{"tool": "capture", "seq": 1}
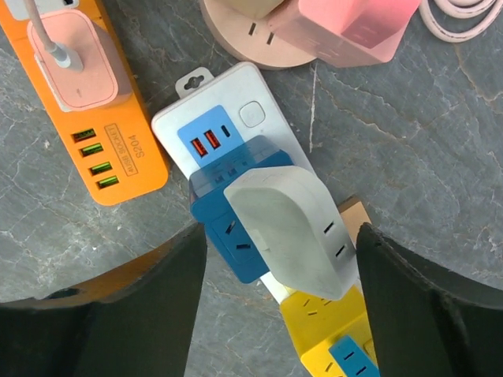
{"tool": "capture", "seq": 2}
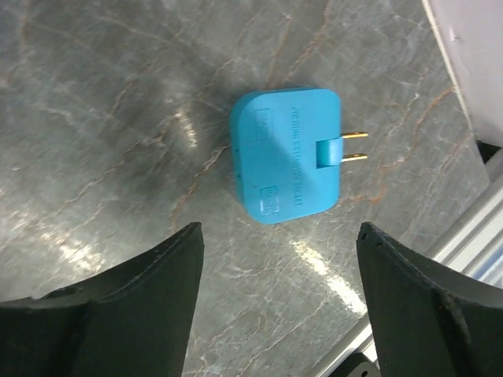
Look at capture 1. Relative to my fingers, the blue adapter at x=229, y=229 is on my left.
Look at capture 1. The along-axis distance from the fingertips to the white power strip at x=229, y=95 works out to 4 inches.
